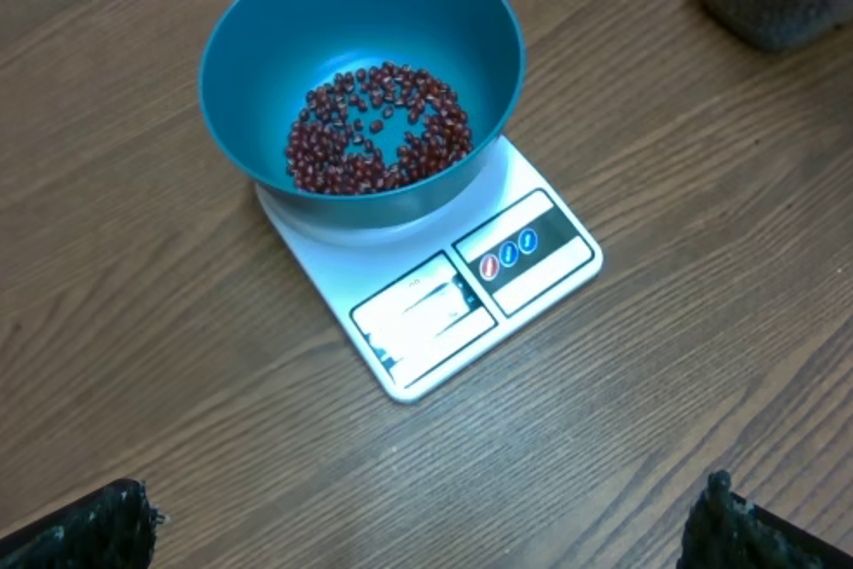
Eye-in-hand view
Across and up/down, how far is the blue bowl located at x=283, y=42 from where the TCP is pointing?
Answer: left: 86 millimetres / up: 70 millimetres
Can you tell me the distance from the gripper's fingers to the white scale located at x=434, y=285?
Answer: 238 millimetres
700 millimetres forward along the gripper axis — would that still leave it short of the blue bowl? Return a boolean.
Answer: false
